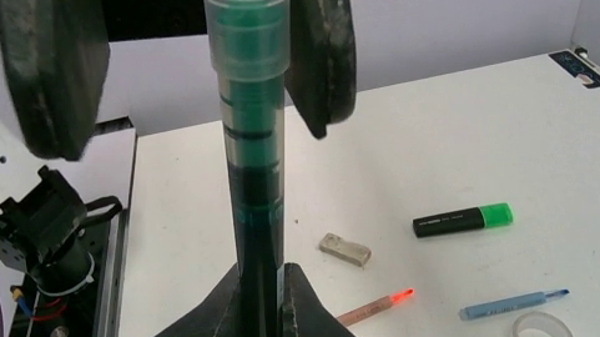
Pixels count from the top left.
Left or right of the claw is the marker seen at [489, 216]?

Right

Say whether the orange-brown pen seen at [361, 316] is less than 20in from the pincer tips.

Yes

Approach-axis distance from fingertips to the marker seen at [489, 216], please. Roughly is fine.

10in

